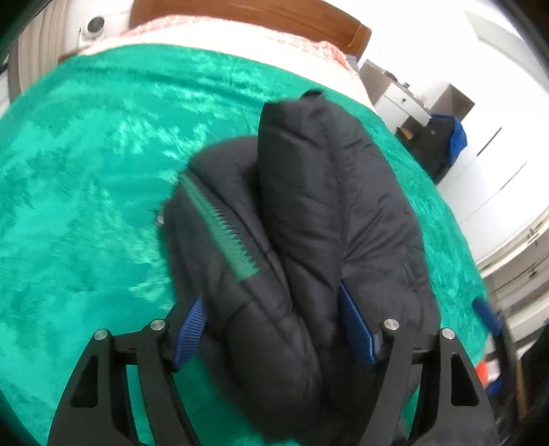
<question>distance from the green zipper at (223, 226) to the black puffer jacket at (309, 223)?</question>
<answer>Roughly 6.3 centimeters.</answer>
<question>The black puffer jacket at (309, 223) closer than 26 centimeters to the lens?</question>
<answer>Yes.</answer>
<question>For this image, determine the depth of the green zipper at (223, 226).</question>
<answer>Roughly 15.3 centimeters.</answer>
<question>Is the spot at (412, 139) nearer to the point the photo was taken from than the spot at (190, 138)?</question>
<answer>No.</answer>
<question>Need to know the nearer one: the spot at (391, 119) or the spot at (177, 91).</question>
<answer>The spot at (177, 91).</answer>
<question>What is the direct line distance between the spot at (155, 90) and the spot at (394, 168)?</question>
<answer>Roughly 64.9 centimeters.</answer>
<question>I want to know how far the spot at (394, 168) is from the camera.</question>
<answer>Roughly 54.3 centimeters.</answer>
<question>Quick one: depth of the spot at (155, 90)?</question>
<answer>Roughly 30.7 centimeters.</answer>
